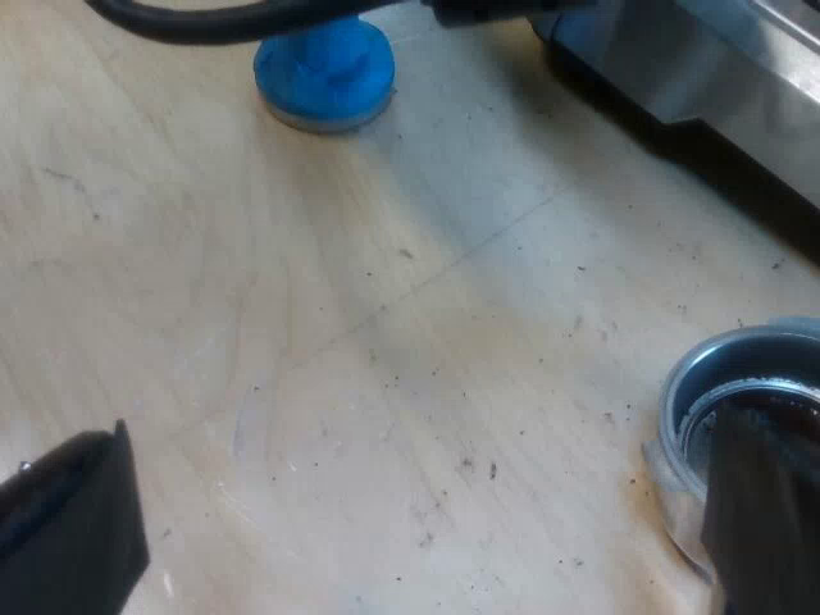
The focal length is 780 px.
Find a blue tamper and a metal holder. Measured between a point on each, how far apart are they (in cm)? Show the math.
Blue tamper: at (323, 69), depth ~ 27.0 cm
Metal holder: at (716, 370), depth ~ 20.8 cm
Difference across the image ~ 14.9 cm
Depth difference = 27.0 - 20.8 = 6.2 cm
Total distance = sqrt(difference across the image**2 + depth difference**2) = sqrt(14.9**2 + 6.2**2) = 16.1 cm
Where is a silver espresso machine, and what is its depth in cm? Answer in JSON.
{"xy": [716, 63], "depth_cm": 24.1}
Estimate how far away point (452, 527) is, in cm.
20.6
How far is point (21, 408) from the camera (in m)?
0.221
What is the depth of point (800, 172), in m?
0.235
